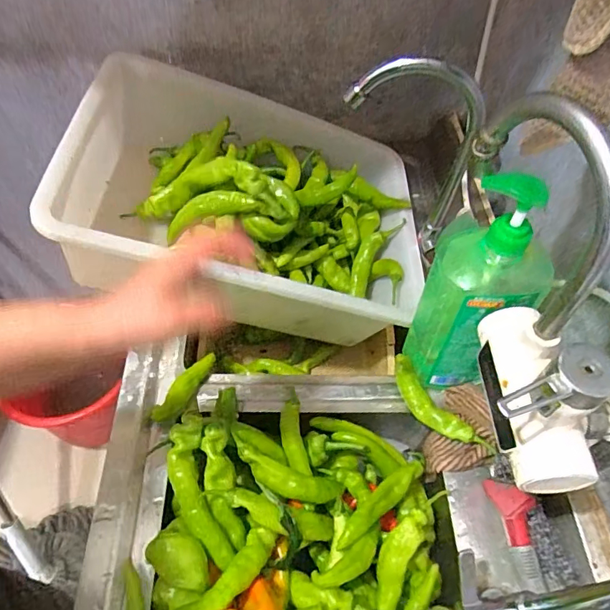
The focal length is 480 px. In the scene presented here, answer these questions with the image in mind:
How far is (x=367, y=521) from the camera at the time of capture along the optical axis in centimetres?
50.8

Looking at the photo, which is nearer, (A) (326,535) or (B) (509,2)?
(A) (326,535)

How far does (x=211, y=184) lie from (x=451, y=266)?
32.9 centimetres

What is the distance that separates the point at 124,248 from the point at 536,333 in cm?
41.0

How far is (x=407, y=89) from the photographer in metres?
0.77

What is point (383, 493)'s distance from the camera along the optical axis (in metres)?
0.53

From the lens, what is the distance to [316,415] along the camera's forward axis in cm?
59.1

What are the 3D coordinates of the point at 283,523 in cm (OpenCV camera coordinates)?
(-2.1, 21.7, 48.1)

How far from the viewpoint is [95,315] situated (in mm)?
336

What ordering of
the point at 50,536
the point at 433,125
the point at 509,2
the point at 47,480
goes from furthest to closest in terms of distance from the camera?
1. the point at 47,480
2. the point at 50,536
3. the point at 433,125
4. the point at 509,2

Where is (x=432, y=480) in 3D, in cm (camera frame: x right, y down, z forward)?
(15.3, 21.1, 58.4)

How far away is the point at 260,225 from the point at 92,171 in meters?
0.22

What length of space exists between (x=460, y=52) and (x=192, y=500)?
0.70 meters

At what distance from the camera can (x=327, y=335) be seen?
689 millimetres

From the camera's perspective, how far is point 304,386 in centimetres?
59.2

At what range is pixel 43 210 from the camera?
1.609 feet

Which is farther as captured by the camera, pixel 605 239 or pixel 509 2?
pixel 509 2

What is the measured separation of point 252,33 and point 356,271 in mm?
384

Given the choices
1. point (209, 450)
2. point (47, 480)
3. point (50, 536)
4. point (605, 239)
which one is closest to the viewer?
point (605, 239)

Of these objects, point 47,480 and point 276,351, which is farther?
point 47,480

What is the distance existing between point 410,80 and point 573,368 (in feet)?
1.87

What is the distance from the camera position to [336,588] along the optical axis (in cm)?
47.8

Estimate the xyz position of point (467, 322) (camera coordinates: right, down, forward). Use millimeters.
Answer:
(162, 17, 482)
